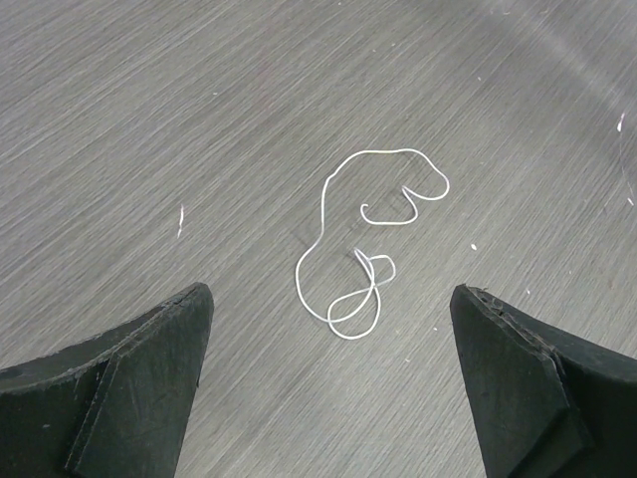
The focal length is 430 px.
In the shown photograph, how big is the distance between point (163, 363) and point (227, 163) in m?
0.259

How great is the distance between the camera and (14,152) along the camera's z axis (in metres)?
0.324

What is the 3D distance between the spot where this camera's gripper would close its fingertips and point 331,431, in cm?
19.9

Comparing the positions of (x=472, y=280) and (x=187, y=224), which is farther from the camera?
(x=472, y=280)

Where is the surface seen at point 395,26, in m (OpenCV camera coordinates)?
(0.076, -0.207, 0.413)

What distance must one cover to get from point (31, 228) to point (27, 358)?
0.292 ft

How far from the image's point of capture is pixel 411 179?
1.220 ft

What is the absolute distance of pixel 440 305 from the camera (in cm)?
34.6

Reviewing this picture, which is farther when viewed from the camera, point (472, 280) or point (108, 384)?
point (472, 280)

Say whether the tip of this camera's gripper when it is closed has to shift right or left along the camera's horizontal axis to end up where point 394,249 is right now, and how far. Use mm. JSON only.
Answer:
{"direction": "right", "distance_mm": 57}

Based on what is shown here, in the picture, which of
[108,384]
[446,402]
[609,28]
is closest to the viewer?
[108,384]

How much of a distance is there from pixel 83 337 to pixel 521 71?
1.492ft

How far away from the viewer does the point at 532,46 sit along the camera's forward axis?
0.437 meters

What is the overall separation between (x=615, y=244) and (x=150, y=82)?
0.441m

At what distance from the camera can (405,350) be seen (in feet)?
1.091

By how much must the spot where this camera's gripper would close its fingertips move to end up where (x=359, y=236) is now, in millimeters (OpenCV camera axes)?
(28, -21, 201)

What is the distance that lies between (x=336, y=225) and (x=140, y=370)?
0.860 ft

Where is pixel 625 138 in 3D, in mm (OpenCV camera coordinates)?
(322, -105, 427)

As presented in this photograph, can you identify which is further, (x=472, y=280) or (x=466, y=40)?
(x=466, y=40)

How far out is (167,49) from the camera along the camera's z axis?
366mm

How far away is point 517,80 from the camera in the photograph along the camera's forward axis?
0.421 meters

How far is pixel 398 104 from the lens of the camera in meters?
0.390

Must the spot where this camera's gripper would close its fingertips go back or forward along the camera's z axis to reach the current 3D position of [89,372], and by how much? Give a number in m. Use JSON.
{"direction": "back", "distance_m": 0.071}

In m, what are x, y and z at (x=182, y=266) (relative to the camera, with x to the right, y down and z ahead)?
(-0.099, 0.020, 0.322)

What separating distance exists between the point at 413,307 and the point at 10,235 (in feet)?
0.974

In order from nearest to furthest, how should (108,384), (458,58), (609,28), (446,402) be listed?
(108,384)
(446,402)
(458,58)
(609,28)

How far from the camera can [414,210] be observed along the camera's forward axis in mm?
365
